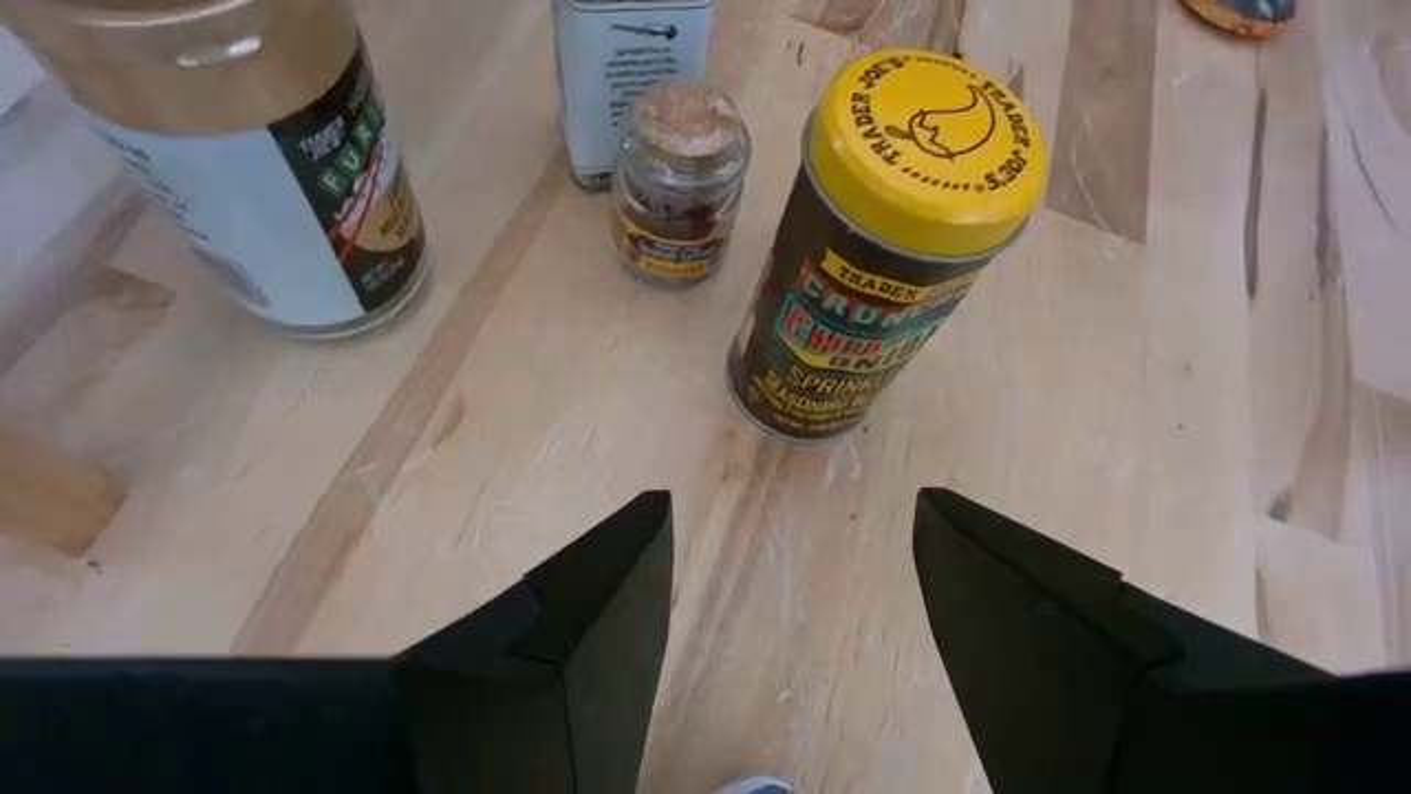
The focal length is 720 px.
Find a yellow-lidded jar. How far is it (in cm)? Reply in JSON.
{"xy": [918, 186], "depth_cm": 13.6}
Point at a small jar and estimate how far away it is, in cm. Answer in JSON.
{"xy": [677, 179], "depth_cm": 20.8}
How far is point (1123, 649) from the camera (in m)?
0.06
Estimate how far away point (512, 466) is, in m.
0.21
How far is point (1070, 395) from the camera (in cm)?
25.5
